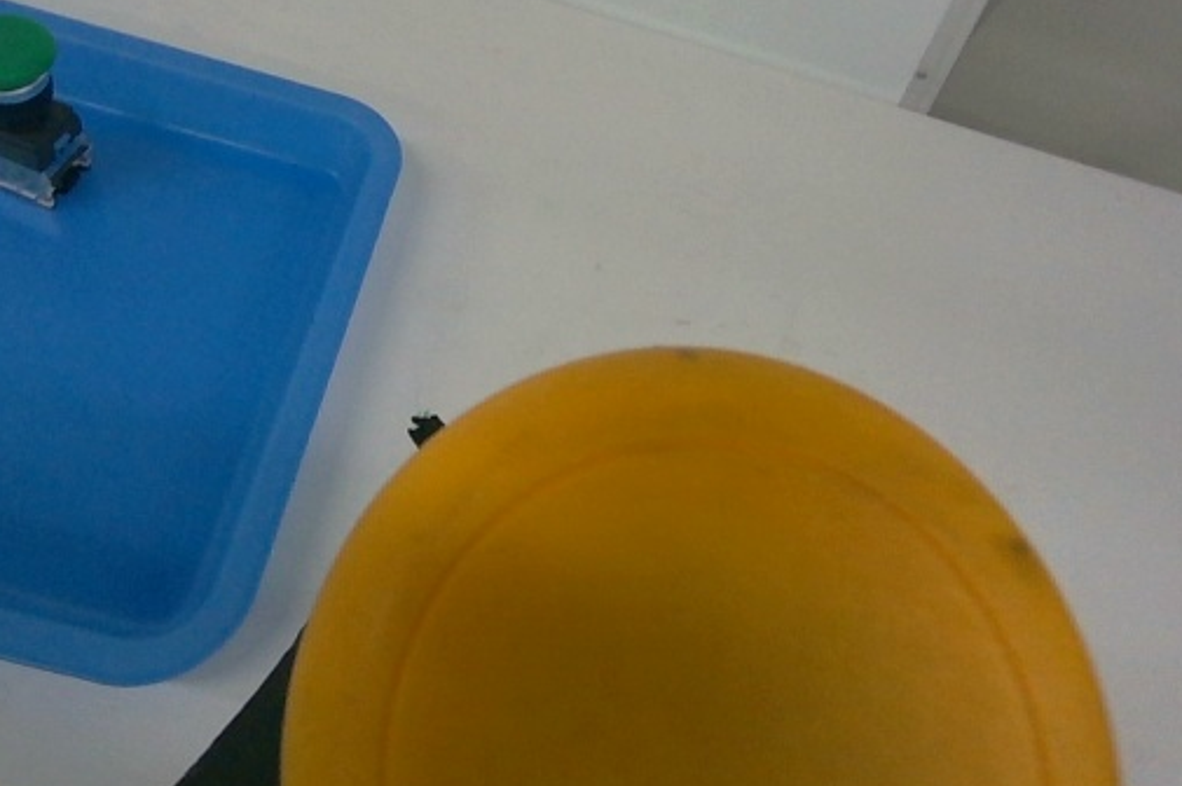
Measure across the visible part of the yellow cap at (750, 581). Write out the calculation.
True size ≈ 5.6 cm
Edge pixels: (328, 581), (1052, 581)
Size in the image = 1052 − 328 = 724 px
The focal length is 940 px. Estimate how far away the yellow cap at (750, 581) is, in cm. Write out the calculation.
Depth = focal length × true size / size in the image = 940 × 5.6 / 724 = 7.3 cm
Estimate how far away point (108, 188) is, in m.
0.405
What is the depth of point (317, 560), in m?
0.332
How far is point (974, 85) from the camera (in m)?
0.595
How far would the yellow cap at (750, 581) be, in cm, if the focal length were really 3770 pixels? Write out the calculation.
Depth = focal length × true size / size in the image = 3770 × 5.6 / 724 = 29.2 cm
